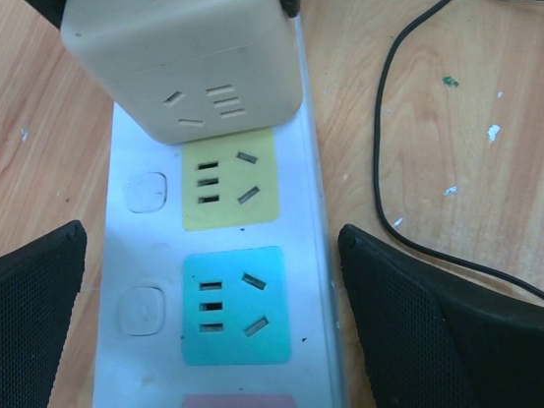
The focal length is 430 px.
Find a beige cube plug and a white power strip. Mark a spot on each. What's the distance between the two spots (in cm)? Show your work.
Beige cube plug: pixel (178, 33), depth ≈ 10.2 cm
White power strip: pixel (210, 346), depth ≈ 12.5 cm
Offset in the image plane ≈ 8.5 cm
Depth offset = 12.5 - 10.2 = 2.3 cm
Total distance = √(offset in the image plane² + depth offset²) = √(8.5² + 2.3²) = 8.8 cm
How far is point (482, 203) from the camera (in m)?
0.14
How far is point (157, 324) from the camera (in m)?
0.13
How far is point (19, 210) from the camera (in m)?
0.21
